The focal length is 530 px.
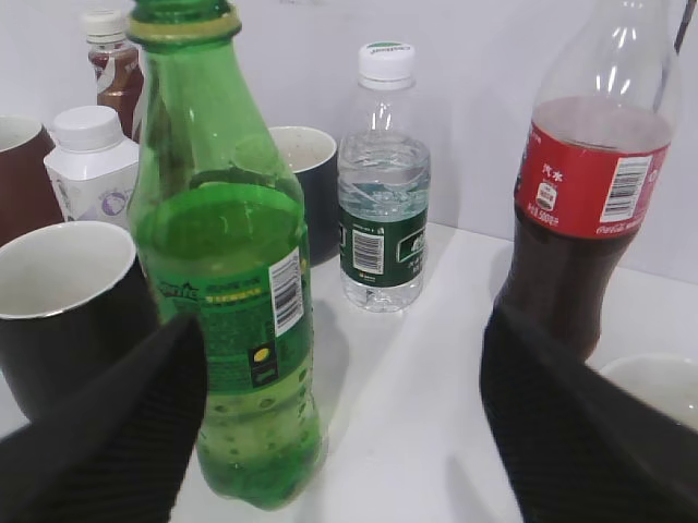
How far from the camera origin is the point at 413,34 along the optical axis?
0.37 meters

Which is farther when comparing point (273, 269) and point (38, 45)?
point (38, 45)

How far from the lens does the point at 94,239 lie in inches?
11.93

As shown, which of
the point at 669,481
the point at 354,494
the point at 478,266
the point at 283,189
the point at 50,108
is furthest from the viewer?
the point at 50,108

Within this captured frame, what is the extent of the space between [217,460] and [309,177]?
19.6 cm

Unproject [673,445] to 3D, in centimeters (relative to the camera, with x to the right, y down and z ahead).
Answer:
(4.1, 2.6, 6.9)

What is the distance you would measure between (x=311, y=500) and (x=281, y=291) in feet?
0.40

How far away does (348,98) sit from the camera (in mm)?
418

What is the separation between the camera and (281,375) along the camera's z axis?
20.5 centimetres

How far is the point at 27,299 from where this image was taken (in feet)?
0.96

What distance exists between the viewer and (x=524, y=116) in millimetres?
372

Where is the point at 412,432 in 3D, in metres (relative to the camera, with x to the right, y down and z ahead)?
(0.031, 0.097, 0.274)

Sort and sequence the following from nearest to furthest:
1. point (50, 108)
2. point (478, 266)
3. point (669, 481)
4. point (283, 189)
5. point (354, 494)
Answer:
point (669, 481) → point (283, 189) → point (354, 494) → point (478, 266) → point (50, 108)

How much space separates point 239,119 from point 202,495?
7.16 inches

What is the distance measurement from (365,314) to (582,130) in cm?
17.7

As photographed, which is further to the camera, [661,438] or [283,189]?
[283,189]

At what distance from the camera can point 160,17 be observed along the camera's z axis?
13.8 centimetres

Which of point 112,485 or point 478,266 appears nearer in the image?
point 112,485

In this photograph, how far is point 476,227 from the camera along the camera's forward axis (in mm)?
437

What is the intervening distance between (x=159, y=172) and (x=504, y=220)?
1.048 ft

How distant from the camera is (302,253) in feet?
0.61

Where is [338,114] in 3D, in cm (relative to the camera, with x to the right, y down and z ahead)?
(-1.0, -10.2, 43.0)

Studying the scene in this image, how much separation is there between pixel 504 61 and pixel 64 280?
30.4cm
